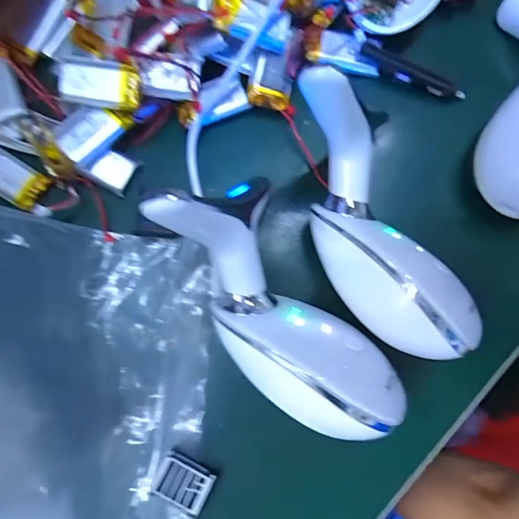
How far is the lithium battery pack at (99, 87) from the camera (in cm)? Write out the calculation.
Edges: (57, 78), (140, 89)
True span ≈ 3.9 cm
Span in pixels = √((140 - 57)² + (89 - 78)²) = 84 px
Focal length ≈ 380 px
Distance = focal length × true span / span in pixels = 380 × 3.9 / 84 = 17.6 cm
